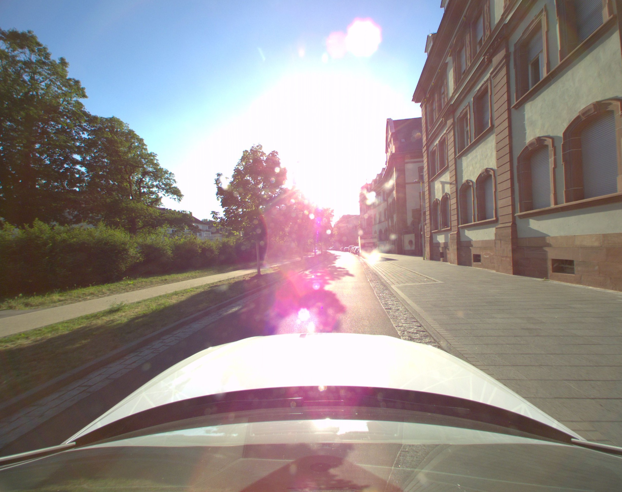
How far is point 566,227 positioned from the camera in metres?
7.31

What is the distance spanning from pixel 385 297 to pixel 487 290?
116 inches

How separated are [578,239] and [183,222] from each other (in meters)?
50.0

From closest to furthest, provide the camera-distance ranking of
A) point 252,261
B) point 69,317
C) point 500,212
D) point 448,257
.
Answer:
point 69,317 < point 500,212 < point 448,257 < point 252,261

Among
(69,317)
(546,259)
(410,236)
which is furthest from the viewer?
(410,236)

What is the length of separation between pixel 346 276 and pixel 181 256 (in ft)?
38.0

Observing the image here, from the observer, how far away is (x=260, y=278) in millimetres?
12001

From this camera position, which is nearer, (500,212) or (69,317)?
(69,317)

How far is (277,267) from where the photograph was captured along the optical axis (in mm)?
18301

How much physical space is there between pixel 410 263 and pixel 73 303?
693 inches

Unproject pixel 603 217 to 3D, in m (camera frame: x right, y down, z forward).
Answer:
(7.68, -0.71, 6.20)

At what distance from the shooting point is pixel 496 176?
1076 centimetres

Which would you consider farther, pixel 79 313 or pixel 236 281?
pixel 236 281

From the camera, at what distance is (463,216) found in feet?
47.0

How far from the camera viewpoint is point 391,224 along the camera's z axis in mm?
43808

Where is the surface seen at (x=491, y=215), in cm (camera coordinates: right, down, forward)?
(891, -146, 1181)

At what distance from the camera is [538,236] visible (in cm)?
846

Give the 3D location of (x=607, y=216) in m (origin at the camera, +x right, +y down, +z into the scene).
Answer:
(7.66, -0.74, 6.10)

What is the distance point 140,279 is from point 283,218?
7.47m

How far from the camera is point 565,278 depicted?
7.35 m

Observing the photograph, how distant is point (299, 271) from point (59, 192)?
33.8m

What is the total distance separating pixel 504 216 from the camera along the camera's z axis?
10.2 m

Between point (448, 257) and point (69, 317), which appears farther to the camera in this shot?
point (448, 257)
